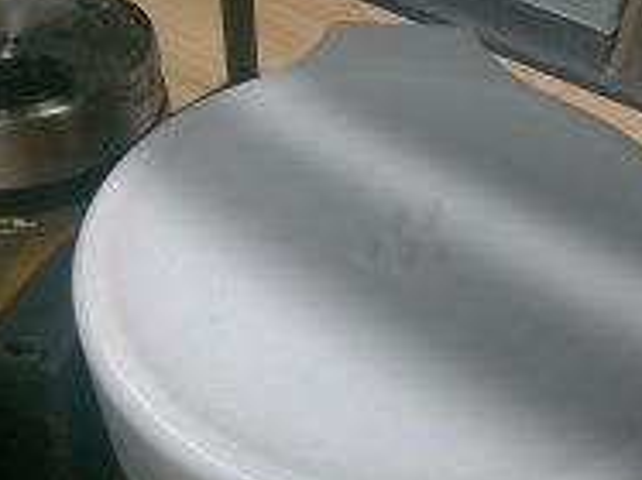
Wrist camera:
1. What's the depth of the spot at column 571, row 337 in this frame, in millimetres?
Roughly 67 mm.
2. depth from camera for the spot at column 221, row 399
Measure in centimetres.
Roughly 6.2 cm.
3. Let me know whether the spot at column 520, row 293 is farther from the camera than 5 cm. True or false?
True.
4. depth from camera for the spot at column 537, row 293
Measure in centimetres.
Roughly 7.0 cm.
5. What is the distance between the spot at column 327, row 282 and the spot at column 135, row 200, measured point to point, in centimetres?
Roughly 2.3 cm.
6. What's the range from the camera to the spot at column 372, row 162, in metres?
Roughly 0.081 m.
